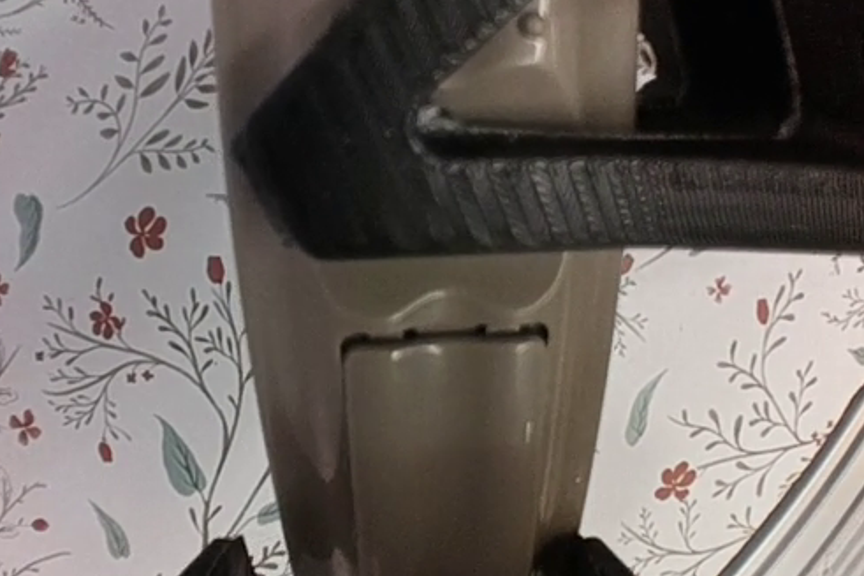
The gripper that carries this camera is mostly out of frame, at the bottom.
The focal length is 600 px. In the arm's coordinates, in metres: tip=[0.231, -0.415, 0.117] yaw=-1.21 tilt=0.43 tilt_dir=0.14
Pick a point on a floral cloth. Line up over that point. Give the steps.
Floral cloth: at (51, 425)
Where the gripper would land: (407, 573)
Error right in the image ≈ -0.125 m
Error up in the image ≈ -0.012 m (measured parallel to the ground, though from here the point appears above the landing spot)
Image right, in the arm's axes = (cos(yaw), sin(yaw)) = (cos(-1.21), sin(-1.21)) = (0.353, -0.936)
Image up, in the arm's axes = (-sin(yaw), cos(yaw)) = (0.936, 0.353)
Move = error right × image right + error up × image up = -0.125 × (0.353, -0.936) + (-0.012) × (0.936, 0.353) = (-0.055, 0.113) m
Target = tip + move = (0.231, -0.415) + (-0.055, 0.113) = (0.176, -0.302) m
Length of the move = √((-0.055)² + 0.113²) = 0.126 m
Lined up already (within 0.02 m)? 0.126 ≥ 0.02, so no
